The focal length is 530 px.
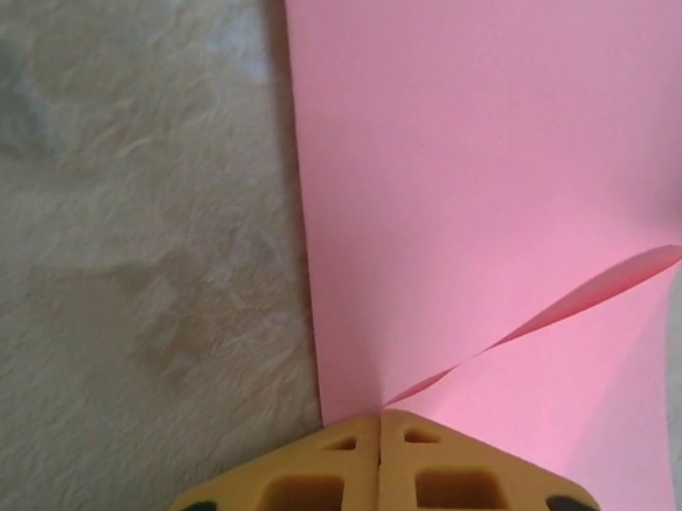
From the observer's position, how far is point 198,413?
7.5cm

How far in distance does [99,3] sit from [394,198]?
0.044m

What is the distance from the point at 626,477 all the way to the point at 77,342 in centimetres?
16.6

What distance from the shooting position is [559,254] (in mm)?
103

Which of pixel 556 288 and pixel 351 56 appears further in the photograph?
pixel 556 288

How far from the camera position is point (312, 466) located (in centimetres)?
7.3

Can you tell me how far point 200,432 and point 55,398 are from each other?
20mm

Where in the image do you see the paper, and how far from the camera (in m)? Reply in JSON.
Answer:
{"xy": [487, 163], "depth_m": 0.085}

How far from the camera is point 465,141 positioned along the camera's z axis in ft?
0.267

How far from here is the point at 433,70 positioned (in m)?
0.073

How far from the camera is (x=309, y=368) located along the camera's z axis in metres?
0.082

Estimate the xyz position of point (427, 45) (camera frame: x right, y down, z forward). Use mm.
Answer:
(12, -29, 72)

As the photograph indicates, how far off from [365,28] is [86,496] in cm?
7.0

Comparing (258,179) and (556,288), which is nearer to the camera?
(258,179)

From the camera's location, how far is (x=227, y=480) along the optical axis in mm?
71

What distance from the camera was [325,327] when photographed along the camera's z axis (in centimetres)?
8.0

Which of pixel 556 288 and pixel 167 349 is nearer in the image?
pixel 167 349

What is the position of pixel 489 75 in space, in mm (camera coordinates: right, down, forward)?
(23, -27, 79)
